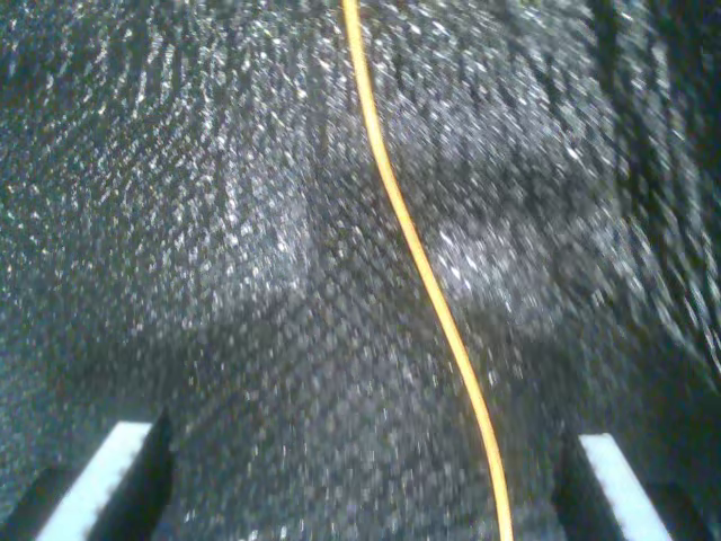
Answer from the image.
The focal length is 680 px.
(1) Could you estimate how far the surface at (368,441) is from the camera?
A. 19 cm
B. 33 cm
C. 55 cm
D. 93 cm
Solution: B.
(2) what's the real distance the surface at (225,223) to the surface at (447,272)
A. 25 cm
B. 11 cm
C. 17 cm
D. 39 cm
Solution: B.
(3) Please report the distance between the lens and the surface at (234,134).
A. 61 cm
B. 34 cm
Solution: B.
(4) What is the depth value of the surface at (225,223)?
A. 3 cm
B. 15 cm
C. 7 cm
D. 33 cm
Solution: D.
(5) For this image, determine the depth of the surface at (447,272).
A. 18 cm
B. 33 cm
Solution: B.
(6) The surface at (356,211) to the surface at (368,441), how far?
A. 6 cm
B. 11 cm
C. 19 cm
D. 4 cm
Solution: B.
